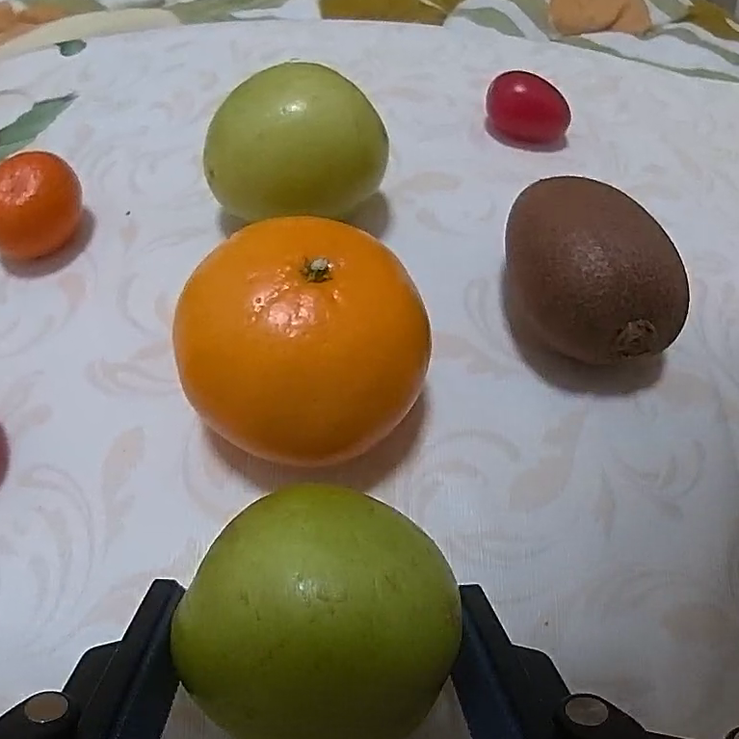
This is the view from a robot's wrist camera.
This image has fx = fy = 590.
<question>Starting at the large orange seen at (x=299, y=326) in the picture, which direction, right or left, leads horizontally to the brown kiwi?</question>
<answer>right</answer>
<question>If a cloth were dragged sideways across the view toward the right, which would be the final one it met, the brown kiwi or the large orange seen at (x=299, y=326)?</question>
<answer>the brown kiwi</answer>
